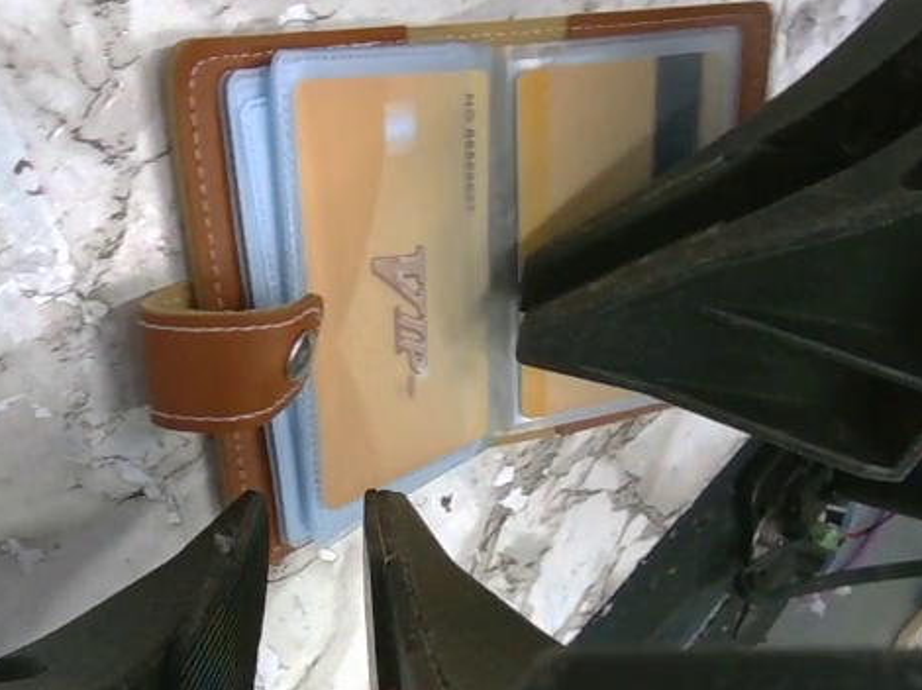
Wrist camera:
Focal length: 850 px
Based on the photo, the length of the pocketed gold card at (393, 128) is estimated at 0.085 m.
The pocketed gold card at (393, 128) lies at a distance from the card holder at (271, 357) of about 0.054 m.
